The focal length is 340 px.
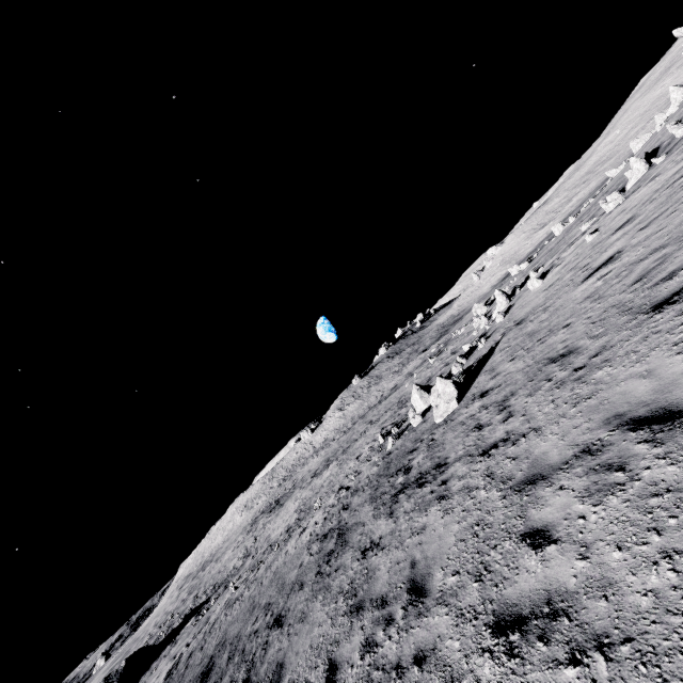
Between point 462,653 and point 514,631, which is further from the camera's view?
point 462,653

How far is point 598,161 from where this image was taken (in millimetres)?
67125

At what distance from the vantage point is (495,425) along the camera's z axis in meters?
8.07

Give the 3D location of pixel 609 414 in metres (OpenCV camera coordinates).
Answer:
(3.76, 1.02, 4.79)

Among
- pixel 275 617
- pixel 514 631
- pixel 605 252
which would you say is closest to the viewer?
pixel 514 631

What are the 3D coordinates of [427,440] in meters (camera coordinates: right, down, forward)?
(3.17, 3.64, 12.59)

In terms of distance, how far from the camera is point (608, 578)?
2994mm

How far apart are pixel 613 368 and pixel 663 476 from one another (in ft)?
9.22

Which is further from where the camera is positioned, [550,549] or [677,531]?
[550,549]

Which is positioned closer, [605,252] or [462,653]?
[462,653]

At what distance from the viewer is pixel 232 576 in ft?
102

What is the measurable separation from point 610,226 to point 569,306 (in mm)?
6368

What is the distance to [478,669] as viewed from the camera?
336cm

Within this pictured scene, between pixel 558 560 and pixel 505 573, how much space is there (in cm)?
75

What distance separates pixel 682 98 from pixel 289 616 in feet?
134

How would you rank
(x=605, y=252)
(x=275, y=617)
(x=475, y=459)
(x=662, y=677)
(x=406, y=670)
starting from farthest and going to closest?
(x=605, y=252) → (x=275, y=617) → (x=475, y=459) → (x=406, y=670) → (x=662, y=677)

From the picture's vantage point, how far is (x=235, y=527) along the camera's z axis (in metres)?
77.9

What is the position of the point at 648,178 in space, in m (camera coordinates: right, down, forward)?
(12.85, -6.82, 14.30)

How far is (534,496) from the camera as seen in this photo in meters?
4.77

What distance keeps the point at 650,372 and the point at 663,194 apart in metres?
10.1

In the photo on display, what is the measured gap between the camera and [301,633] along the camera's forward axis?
7.79 m

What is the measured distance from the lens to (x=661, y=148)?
16.3 m

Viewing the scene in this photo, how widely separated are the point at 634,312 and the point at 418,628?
6691 mm
